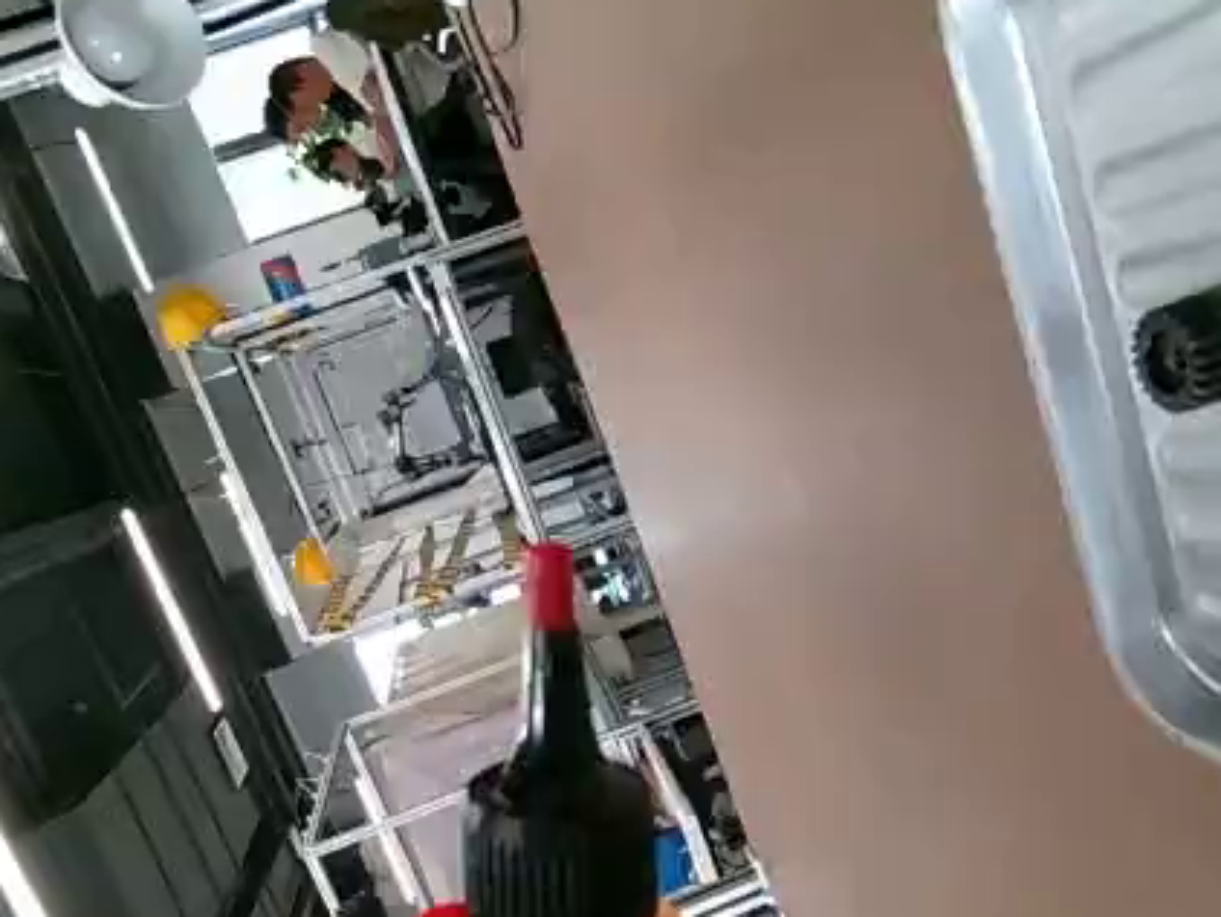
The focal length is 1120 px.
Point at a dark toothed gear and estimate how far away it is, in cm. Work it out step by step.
Position in the image: (1193, 345)
Endpoints: (1181, 299), (1219, 399)
Apparent span = sqrt((1219 - 1181)^2 + (399 - 299)^2) = 107 px
True span ≈ 2.1 cm
Depth = focal length * true span / apparent span = 1120 * 2.1 / 107 = 22.0 cm
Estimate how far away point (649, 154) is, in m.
0.610
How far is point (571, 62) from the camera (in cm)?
70.5
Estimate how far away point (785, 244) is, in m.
0.454
